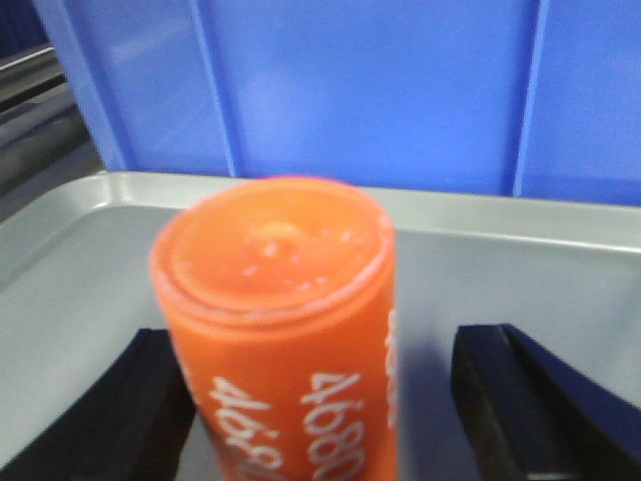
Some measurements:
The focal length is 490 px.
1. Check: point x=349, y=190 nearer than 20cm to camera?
yes
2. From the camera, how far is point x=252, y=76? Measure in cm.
22.8cm
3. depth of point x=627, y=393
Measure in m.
0.151m
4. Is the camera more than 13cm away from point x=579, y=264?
yes
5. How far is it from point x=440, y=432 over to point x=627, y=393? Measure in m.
0.058m
